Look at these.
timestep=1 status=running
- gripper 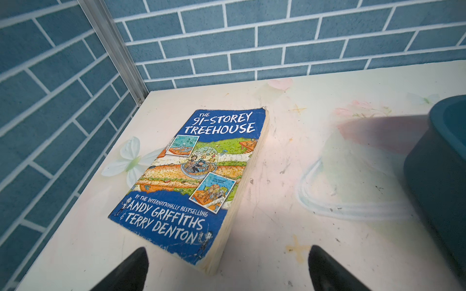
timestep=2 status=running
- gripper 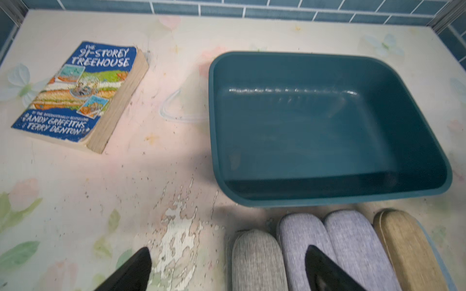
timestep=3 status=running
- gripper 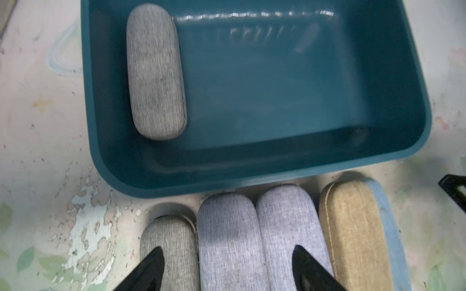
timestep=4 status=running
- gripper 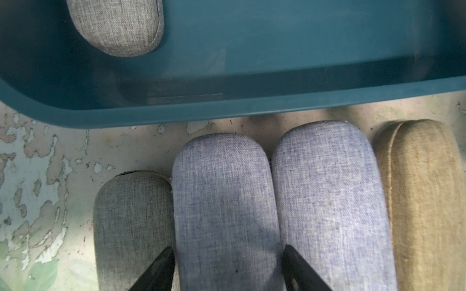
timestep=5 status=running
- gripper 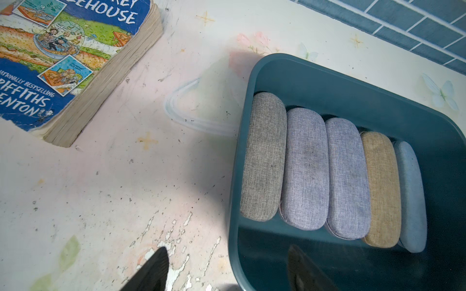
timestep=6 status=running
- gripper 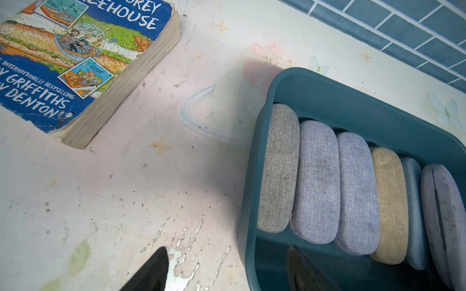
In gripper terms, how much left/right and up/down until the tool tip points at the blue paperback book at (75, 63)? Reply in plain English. Along its own axes, the gripper should go toward the blue paperback book at (75, 63) by 16.4 cm to the left and 9.0 cm up.
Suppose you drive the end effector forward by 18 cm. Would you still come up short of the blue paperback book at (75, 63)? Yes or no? No.
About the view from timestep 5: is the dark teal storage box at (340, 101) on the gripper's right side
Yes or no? Yes.
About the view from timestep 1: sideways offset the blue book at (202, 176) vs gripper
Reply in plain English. The sideways correction needed to align the end effector with the blue book at (202, 176) is 3.1 cm to the left.
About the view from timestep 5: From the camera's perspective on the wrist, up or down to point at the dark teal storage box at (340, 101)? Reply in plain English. For the fingers to point right at the dark teal storage box at (340, 101), the wrist-cam view says move up.
